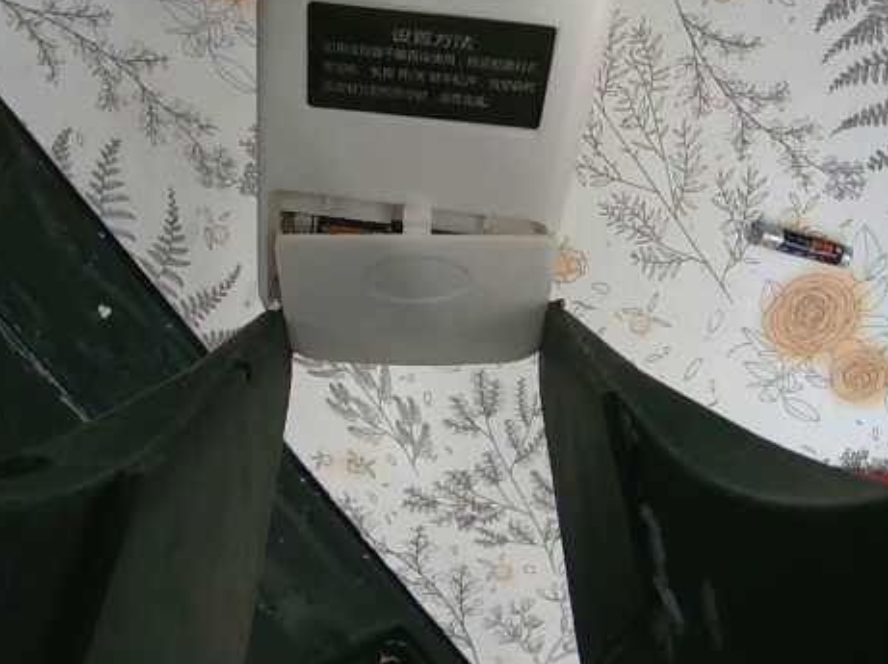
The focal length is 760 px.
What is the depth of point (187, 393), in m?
0.098
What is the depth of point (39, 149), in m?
0.311
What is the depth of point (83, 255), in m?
0.325
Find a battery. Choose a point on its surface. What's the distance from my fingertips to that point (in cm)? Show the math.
Where the fingertips would meet: at (415, 325), depth ≈ 14.9 cm
Battery: at (809, 247), depth ≈ 31.6 cm
Ahead = object depth − fingertip depth = 31.6 − 14.9 = 16.7 cm
Right of the fingertips ≈ 16.4 cm
Down from the fingertips ≈ -1.1 cm
Distance = √(ahead² + right² + down²) = √(16.7² + 16.4² + (-1.1)²) = 23.4 cm
